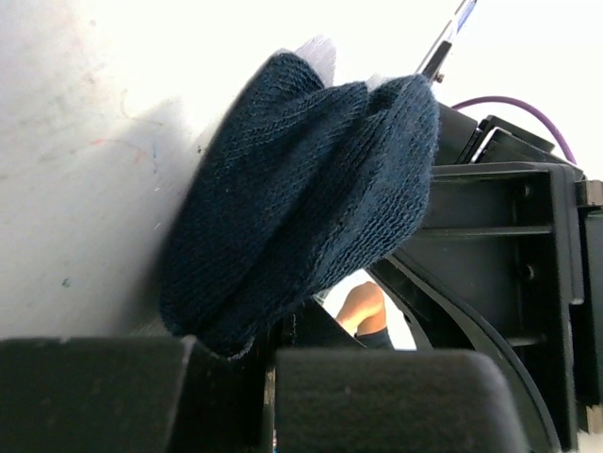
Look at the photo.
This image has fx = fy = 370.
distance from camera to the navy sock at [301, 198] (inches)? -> 3.1
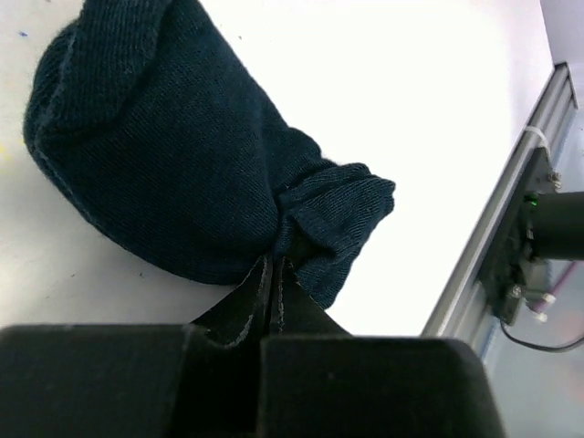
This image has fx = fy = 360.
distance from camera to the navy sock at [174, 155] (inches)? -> 4.3
